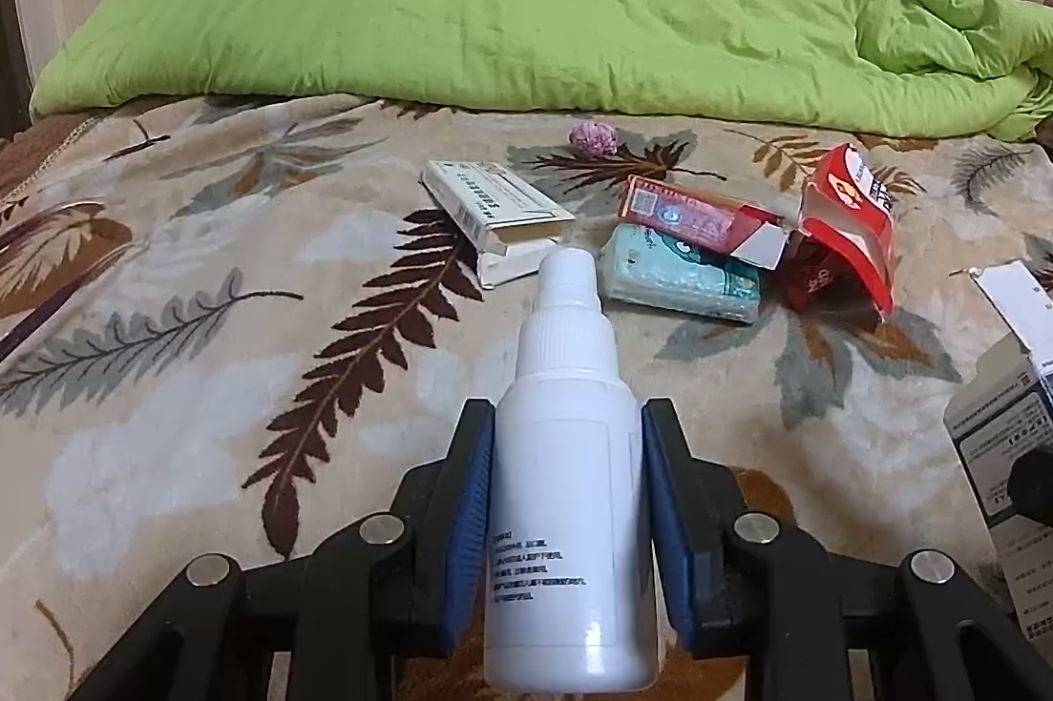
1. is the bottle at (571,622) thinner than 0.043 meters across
Yep
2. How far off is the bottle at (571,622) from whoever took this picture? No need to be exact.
Roughly 0.08 meters
